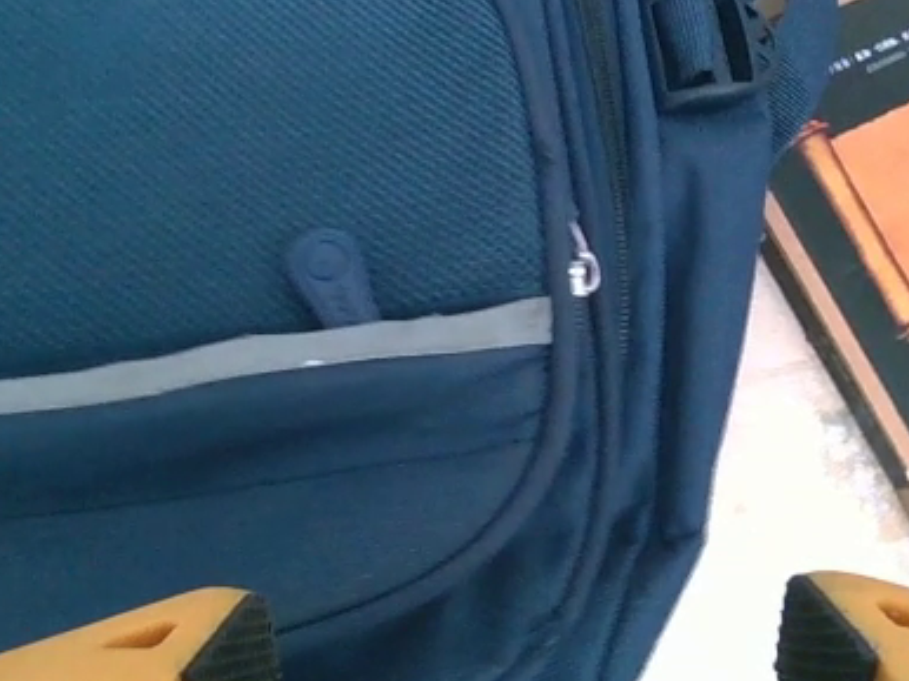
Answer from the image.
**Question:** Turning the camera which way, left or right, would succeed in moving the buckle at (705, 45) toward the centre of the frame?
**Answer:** right

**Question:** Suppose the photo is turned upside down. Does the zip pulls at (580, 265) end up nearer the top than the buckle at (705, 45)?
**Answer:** yes

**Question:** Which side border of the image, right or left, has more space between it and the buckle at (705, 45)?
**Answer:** left

